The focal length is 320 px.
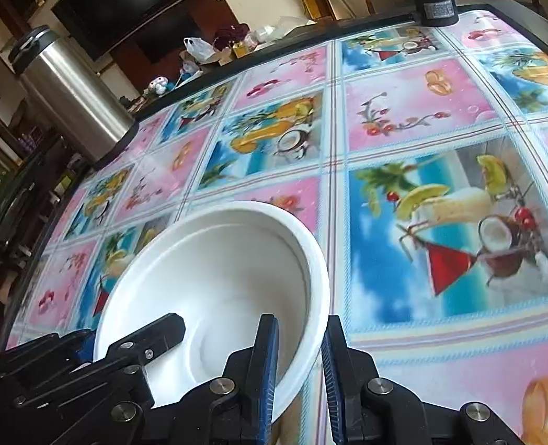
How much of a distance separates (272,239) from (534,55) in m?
0.332

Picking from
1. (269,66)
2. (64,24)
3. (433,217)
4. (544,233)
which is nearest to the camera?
(544,233)

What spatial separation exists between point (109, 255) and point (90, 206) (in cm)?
17.9

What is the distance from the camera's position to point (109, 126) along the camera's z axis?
517 millimetres

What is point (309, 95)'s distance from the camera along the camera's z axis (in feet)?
1.101

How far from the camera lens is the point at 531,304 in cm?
11.7

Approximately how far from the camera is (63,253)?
1.341 ft

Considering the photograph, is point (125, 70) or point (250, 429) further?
point (125, 70)

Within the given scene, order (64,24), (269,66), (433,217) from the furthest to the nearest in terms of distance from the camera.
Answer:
1. (64,24)
2. (269,66)
3. (433,217)

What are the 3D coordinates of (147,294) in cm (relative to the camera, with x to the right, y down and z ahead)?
(-7.6, 4.1, 17.9)

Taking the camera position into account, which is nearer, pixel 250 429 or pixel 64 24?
pixel 250 429

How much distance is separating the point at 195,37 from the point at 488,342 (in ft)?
8.029

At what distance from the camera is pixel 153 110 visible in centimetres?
60.0

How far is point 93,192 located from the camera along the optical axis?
19.13 inches

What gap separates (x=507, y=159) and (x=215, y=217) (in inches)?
7.55

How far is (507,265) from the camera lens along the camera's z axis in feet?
0.446

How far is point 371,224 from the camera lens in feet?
0.644

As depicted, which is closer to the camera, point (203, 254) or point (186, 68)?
point (203, 254)

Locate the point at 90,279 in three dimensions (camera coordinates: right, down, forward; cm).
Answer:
(-21.0, 6.0, 32.1)

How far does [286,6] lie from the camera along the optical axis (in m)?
1.866

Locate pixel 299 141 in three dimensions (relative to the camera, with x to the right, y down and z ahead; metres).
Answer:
(0.023, -0.073, 0.286)

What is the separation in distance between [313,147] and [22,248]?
206.3 centimetres

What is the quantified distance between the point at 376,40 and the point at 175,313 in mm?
405
